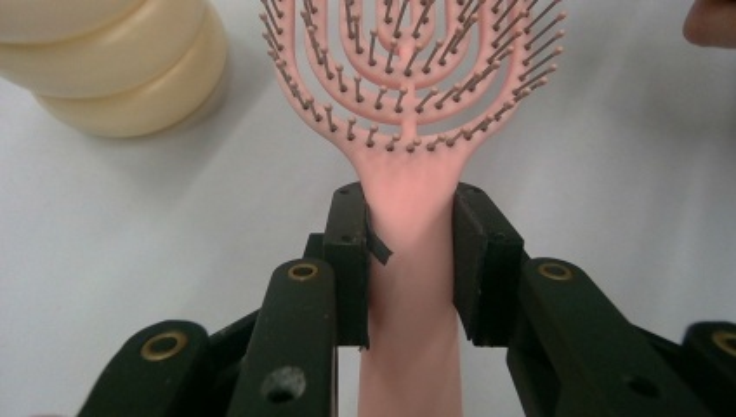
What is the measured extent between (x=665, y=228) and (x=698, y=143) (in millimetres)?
57

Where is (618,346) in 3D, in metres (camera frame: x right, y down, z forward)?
(0.037, 0.020, 0.055)

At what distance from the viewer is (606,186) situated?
194 mm

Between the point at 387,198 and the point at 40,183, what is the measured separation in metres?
0.209

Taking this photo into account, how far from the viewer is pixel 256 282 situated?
0.179 metres

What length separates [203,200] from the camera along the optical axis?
0.195 metres

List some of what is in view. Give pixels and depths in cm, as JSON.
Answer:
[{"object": "cream ribbed cup", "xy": [111, 70], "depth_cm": 16.3}]

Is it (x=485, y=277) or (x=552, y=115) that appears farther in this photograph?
(x=552, y=115)

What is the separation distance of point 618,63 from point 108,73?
0.270 m

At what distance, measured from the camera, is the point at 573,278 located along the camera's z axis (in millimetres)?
72

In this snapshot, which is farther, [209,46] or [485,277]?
[209,46]

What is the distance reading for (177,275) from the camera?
18.1cm

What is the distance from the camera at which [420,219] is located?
0.094 metres

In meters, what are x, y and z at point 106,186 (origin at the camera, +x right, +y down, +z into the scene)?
(-0.139, -0.012, 0.198)

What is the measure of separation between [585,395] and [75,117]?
0.760ft

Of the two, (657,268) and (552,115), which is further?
(552,115)

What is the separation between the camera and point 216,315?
17.4 centimetres

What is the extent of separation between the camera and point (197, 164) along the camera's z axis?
0.664 feet
